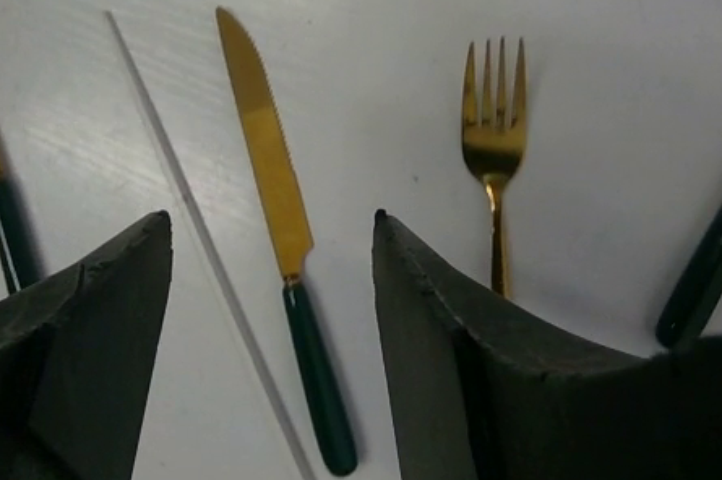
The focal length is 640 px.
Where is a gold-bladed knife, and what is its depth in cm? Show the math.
Position in the image: (263, 130)
Edges: (239, 23), (346, 475)
Size in pixels = √((346 - 239)² + (475 - 23)²) = 464 px
Real size ≈ 19.1 cm
Depth = focal length · real size / size in pixels = 640 · 19.1 / 464 = 26.3 cm
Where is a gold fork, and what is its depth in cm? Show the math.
Position in the image: (497, 137)
Edges: (468, 168), (518, 168)
Size in pixels = 518 - 468 = 50 px
Real size ≈ 1.9 cm
Depth = focal length · real size / size in pixels = 640 · 1.9 / 50 = 24.3 cm
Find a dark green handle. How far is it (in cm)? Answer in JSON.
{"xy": [706, 274], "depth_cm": 23.1}
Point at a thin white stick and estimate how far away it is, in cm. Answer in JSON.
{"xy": [211, 260], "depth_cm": 27.2}
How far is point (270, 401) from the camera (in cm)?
27.3
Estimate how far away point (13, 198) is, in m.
0.283
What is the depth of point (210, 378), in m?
0.276
